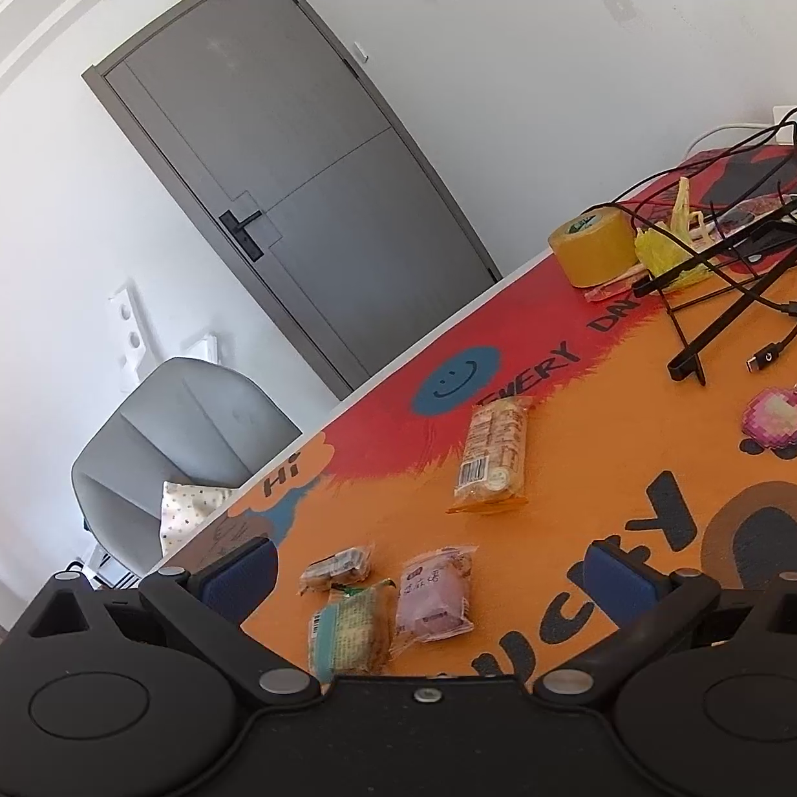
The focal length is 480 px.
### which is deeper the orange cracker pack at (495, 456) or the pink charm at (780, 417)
The orange cracker pack

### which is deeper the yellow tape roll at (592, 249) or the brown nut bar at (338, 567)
The yellow tape roll

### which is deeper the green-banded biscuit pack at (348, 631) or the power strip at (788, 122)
The power strip

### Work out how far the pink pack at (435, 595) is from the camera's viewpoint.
Roughly 0.232 metres

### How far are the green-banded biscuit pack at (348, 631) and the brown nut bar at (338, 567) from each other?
Roughly 0.057 metres

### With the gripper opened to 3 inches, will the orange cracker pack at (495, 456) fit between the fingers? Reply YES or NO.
YES

